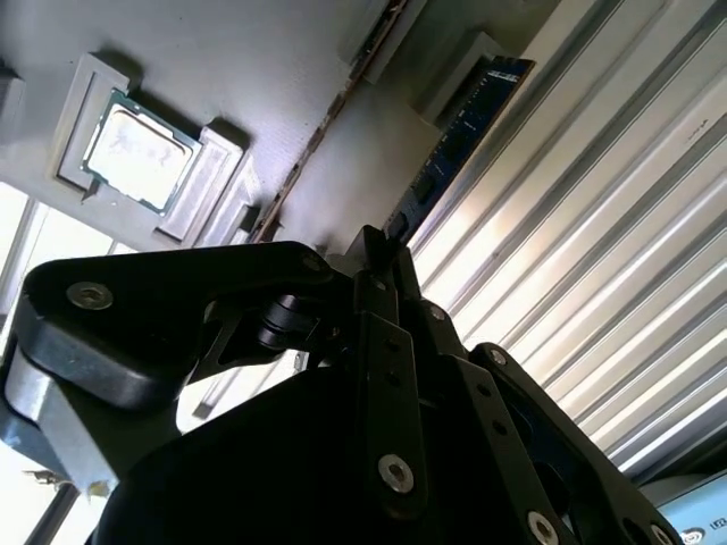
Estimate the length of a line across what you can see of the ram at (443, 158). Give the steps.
Real span ≈ 6.4 cm
Edges: (388, 237), (515, 58)
Span in the image = √((515 - 388)² + (237 - 58)²) = 219 px
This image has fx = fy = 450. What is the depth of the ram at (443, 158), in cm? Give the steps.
Distance from the camera = focal length × real span / span in the image = 450 × 6.4 / 219 = 13.2 cm
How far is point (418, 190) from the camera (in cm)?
14.2
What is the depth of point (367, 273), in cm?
12.8
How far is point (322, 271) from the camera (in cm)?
11.4
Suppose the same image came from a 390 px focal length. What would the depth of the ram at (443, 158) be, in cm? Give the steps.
Distance from the camera = focal length × real span / span in the image = 390 × 6.4 / 219 = 11.4 cm
